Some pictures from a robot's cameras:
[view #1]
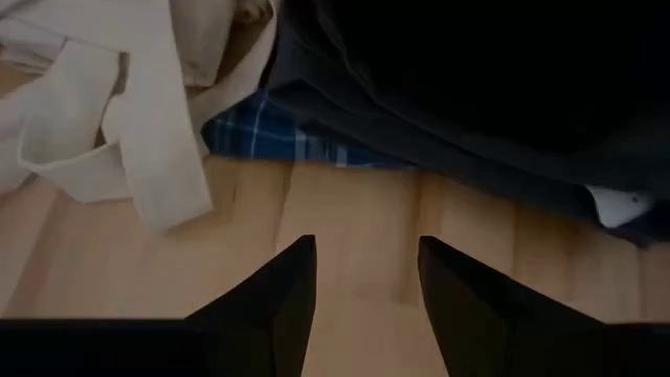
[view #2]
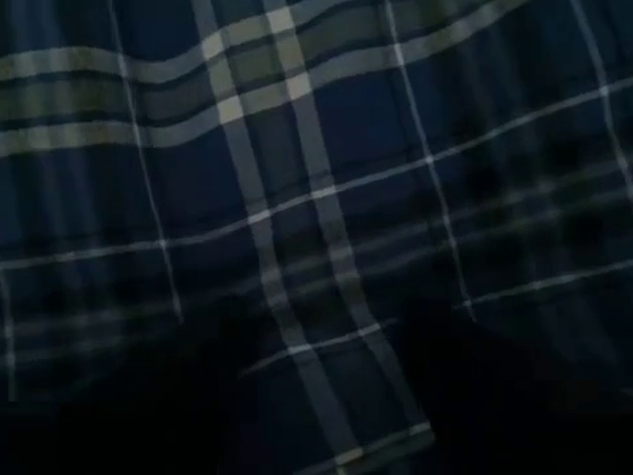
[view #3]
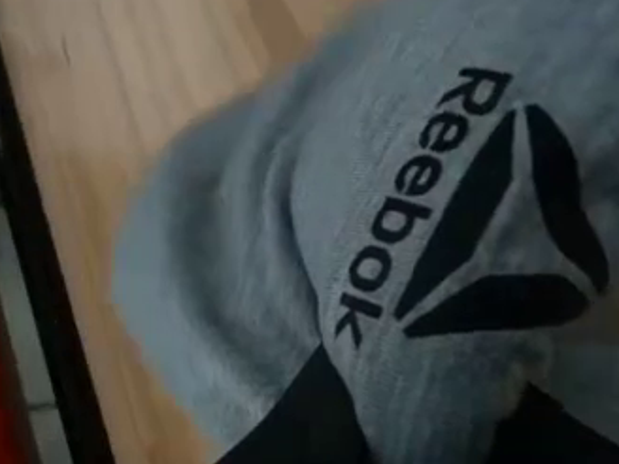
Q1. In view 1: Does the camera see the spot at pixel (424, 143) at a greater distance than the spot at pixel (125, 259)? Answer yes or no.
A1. No.

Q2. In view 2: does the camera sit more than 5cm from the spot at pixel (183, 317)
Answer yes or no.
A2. Yes.

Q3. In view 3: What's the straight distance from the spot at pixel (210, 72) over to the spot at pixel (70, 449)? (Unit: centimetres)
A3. 27.5cm.

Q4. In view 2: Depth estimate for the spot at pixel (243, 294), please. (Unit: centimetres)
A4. 11.7cm.

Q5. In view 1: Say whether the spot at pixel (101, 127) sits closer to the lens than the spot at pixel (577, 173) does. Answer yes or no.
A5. No.

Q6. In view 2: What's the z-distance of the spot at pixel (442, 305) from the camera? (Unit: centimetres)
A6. 11.5cm.

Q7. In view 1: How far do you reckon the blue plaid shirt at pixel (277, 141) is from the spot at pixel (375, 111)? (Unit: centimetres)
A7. 6.4cm.

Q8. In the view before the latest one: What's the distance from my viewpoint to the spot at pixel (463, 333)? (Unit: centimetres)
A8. 8.4cm.

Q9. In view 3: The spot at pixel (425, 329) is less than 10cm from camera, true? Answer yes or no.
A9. Yes.

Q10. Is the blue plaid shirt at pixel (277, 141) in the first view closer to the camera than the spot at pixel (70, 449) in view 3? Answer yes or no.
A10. Yes.

